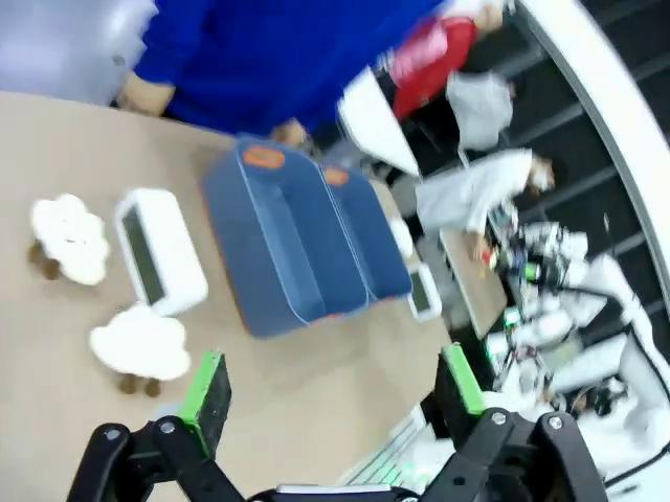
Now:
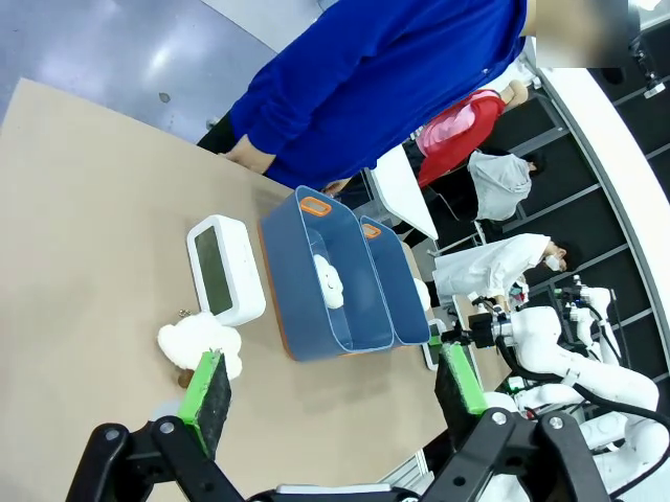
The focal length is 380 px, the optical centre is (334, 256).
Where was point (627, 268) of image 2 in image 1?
[617, 191]
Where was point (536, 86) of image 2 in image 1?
[511, 12]
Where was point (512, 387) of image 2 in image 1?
[508, 324]
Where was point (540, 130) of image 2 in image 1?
[519, 55]
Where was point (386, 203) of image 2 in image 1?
[357, 141]
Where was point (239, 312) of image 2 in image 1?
[174, 300]
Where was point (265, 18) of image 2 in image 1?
out of view
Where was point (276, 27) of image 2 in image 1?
out of view
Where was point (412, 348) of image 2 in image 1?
[395, 300]
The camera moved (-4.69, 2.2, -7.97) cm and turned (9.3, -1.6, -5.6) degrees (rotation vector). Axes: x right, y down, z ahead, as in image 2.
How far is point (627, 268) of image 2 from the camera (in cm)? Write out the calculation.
Same point in image 1: (617, 191)
Lens distortion: too large to triangulate
Depth ≈ 361.1 cm
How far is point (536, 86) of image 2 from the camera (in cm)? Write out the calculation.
Same point in image 1: (511, 12)
Lens distortion: too large to triangulate
Depth ≈ 405.4 cm
